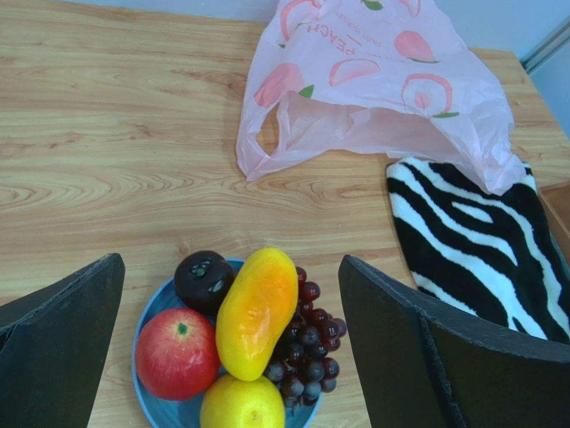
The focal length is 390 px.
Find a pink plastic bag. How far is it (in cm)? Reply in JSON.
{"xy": [376, 79], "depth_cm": 52.4}
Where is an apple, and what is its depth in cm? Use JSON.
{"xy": [176, 352], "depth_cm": 32.6}
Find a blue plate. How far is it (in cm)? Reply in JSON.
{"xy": [162, 411], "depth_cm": 36.3}
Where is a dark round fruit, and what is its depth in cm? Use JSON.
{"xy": [329, 363], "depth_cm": 36.7}
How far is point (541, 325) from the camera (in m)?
0.49
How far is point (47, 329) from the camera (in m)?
0.09
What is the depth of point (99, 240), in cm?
43.2
